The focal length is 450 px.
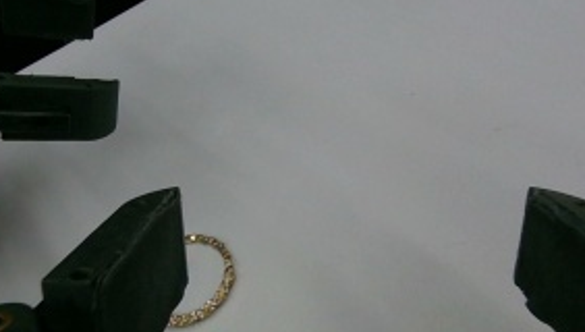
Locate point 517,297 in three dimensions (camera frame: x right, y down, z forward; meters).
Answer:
(0.085, 0.050, 0.165)

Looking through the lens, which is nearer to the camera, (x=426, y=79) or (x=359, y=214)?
(x=359, y=214)

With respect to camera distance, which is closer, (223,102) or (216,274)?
(216,274)

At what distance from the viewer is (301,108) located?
9.99 inches

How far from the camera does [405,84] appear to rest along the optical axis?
25.0 cm

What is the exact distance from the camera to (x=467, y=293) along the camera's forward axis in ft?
0.556

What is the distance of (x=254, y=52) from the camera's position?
296 millimetres

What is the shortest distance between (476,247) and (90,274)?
0.513ft

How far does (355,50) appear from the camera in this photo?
0.910 feet

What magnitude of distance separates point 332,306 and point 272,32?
0.648 ft

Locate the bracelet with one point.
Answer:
(214,287)

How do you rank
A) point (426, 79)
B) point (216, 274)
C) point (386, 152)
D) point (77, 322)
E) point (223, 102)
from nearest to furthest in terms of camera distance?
point (77, 322), point (216, 274), point (386, 152), point (426, 79), point (223, 102)

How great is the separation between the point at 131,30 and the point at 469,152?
0.858ft

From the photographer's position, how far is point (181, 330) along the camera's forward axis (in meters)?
0.183

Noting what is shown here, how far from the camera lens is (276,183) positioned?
0.733 feet

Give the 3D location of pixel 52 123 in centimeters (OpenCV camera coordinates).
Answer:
(-8.6, -1.5, 16.6)

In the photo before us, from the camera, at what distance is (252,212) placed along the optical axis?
0.704 feet

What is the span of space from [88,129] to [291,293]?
0.333 ft
